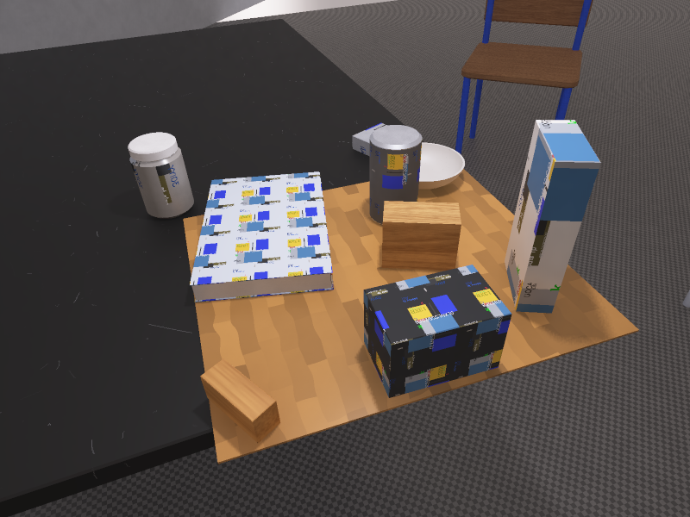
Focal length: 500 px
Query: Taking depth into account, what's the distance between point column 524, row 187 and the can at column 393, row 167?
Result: 0.162 meters
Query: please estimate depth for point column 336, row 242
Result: 0.654 meters
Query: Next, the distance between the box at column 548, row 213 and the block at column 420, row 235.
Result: 0.153 meters
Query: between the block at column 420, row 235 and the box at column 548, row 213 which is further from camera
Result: the block
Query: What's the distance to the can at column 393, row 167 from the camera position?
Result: 0.616 meters
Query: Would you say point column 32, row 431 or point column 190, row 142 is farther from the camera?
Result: point column 190, row 142
